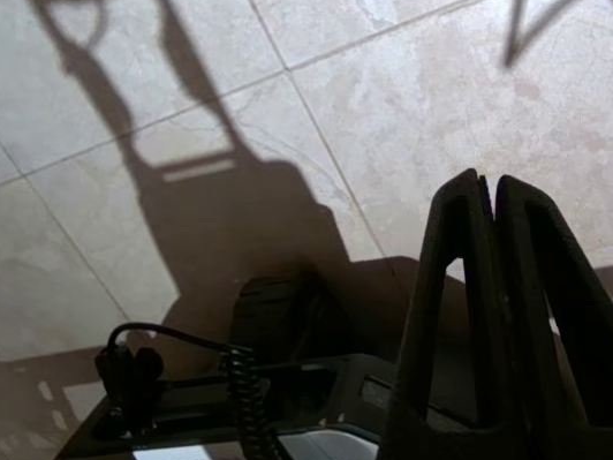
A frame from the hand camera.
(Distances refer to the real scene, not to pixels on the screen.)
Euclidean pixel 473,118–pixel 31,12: 39.3 centimeters
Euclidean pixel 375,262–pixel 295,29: 23.6 centimeters
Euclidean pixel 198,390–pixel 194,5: 31.5 centimeters
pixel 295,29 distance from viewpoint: 63.2 centimeters
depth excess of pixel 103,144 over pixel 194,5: 10.0 centimeters
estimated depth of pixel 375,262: 73.4 centimeters
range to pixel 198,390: 59.5 centimeters
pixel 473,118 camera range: 62.7 centimeters
